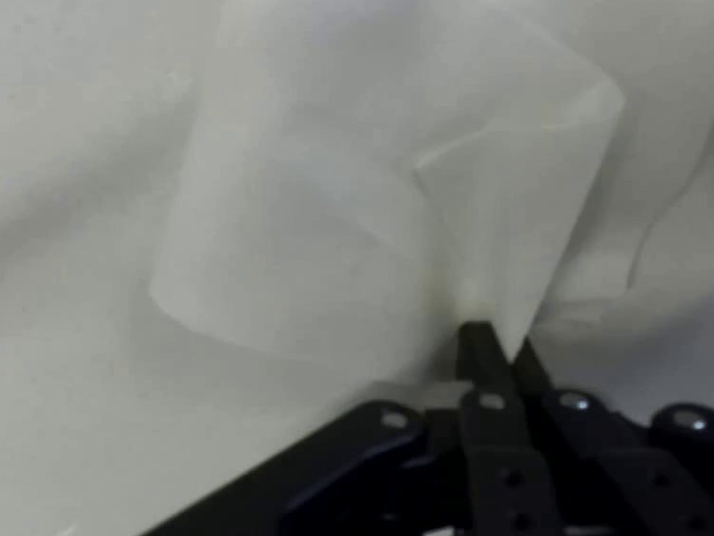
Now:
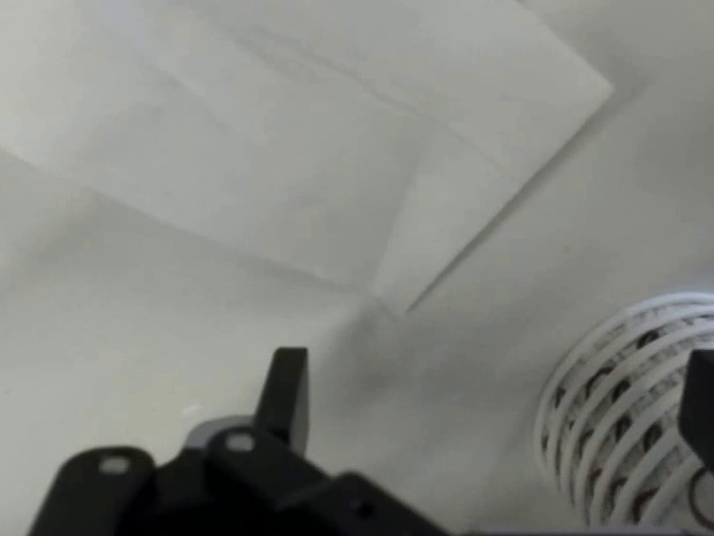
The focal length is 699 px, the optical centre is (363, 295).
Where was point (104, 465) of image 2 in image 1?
on the gripper
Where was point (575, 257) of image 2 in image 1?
hidden
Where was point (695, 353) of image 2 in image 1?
moved
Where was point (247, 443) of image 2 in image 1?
on the gripper
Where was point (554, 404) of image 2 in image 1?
out of view
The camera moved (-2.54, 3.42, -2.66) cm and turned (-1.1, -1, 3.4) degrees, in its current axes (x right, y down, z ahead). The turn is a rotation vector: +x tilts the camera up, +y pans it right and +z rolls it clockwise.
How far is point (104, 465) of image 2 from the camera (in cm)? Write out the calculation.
Same point in image 1: it moves with the camera, so can't triangulate
Depth by eye ≈ 10.6 cm
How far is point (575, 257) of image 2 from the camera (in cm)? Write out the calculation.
Same point in image 1: hidden, so can't triangulate
Depth by eye ≈ 20.2 cm
